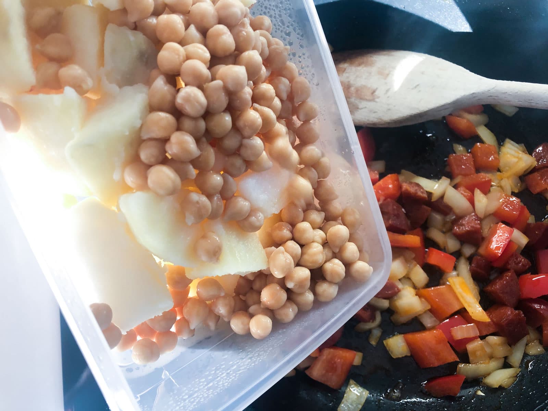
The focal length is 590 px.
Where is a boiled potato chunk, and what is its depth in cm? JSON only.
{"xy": [114, 266], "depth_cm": 16.7}
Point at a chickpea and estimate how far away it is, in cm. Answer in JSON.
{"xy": [161, 96], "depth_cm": 16.7}
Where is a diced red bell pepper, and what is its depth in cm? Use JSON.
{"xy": [430, 348], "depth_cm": 23.5}
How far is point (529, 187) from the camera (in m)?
0.276
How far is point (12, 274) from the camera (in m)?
0.184
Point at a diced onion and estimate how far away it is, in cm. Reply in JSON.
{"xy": [479, 368], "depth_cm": 23.9}
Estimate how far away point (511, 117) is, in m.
0.289
